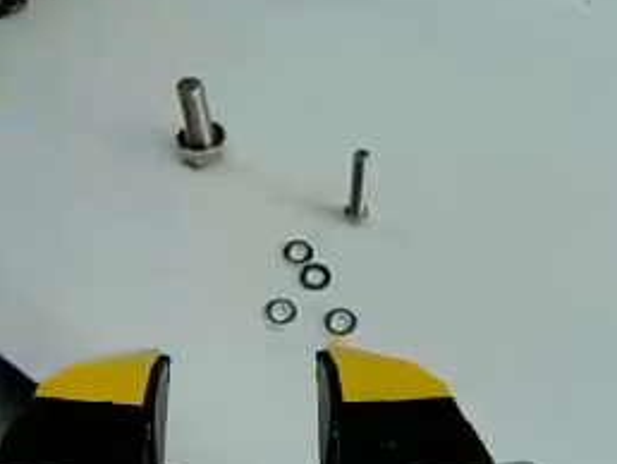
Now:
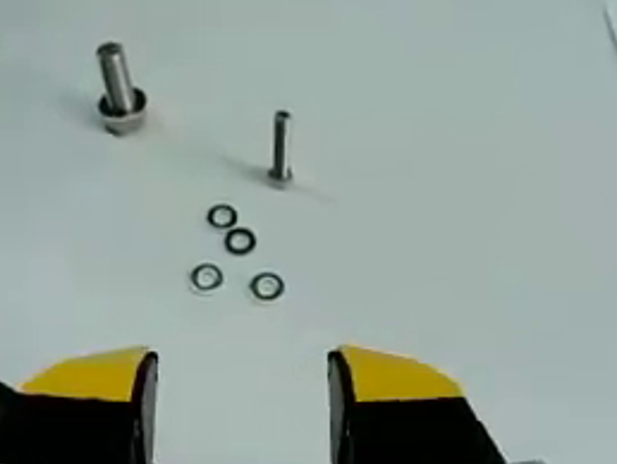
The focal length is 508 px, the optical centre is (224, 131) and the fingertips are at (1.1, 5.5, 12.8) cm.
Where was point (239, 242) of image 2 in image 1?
[314, 277]
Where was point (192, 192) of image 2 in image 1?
[268, 228]
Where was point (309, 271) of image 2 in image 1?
[381, 307]
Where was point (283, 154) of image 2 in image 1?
[360, 192]
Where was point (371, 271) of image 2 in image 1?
[442, 308]
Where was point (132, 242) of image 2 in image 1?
[208, 275]
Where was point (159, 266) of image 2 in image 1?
[233, 300]
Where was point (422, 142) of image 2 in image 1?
[493, 180]
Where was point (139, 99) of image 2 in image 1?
[218, 134]
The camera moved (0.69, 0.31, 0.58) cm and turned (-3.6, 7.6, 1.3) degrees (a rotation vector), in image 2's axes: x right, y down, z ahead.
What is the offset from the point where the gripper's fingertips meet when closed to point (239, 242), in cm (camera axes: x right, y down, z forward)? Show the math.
Match in image 1: (314, 277)
Lens distortion: small
With the camera's turn undone = (314, 277) rotated by (3.6, -7.6, -1.3) degrees = (248, 240)
Disparity in x = 248 - 239 = 9 px, too small to triangulate
Estimated depth ≈ 30.0 cm
Right of the camera = (x - centre x) · depth / focal length = (239 - 224) · 30.0 / 508 = 0.9 cm
Down from the camera = (y - centre y) · depth / focal length = (242 - 131) · 30.0 / 508 = 6.6 cm
Offset = (right, down, depth) - fingertips = (0.9, 6.6, 30.0) - (1.1, 5.5, 12.8) = (-0.2, 1.1, 17.2) cm
Between the fingers? no
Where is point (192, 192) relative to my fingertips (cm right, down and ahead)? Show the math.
Match in image 1: (268, 228)
Lens distortion: too large to triangulate
Estimated depth ≈ 32.8 cm
Right of the camera = (x - centre x) · depth / focal length = (192 - 224) · 32.8 / 508 = -2.1 cm
Down from the camera = (y - centre y) · depth / focal length = (192 - 131) · 32.8 / 508 = 3.9 cm
Offset = (right, down, depth) - fingertips = (-2.1, 3.9, 32.8) - (1.1, 5.5, 12.8) = (-3.2, -1.6, 20.0) cm
Between the fingers? no
